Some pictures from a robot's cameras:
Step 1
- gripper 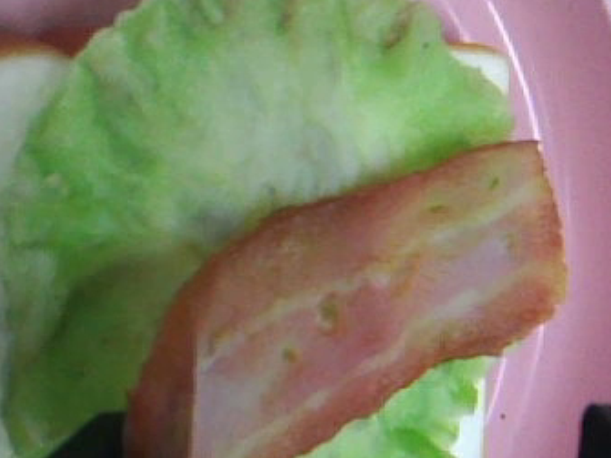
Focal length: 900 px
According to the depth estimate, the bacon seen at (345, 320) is 16.3 cm from the camera.
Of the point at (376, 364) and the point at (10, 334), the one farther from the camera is the point at (376, 364).
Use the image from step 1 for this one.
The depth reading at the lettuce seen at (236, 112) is 15.3 cm.
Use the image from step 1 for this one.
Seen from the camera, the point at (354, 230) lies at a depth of 16.5 cm.
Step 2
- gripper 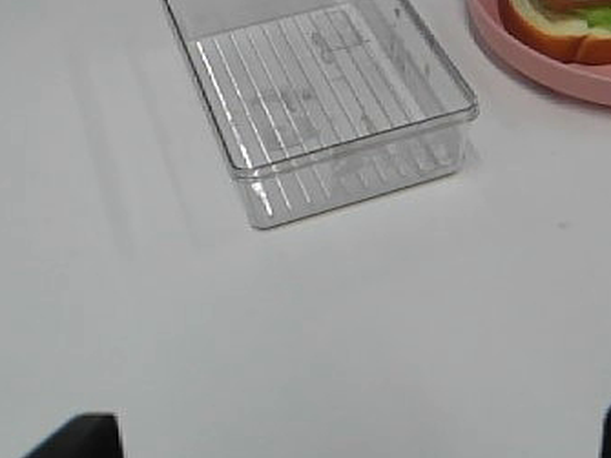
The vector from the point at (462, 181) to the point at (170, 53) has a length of 21.2 cm.
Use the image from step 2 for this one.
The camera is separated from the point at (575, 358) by 41.1 cm.
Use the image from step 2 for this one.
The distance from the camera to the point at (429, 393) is 40.5 cm.
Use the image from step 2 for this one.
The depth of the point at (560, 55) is 53.9 cm.
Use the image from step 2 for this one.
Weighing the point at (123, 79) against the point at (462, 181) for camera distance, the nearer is the point at (462, 181).
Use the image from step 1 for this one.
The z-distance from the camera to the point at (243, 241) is 15.3 cm.
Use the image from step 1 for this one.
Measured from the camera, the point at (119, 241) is 14.0 cm away.
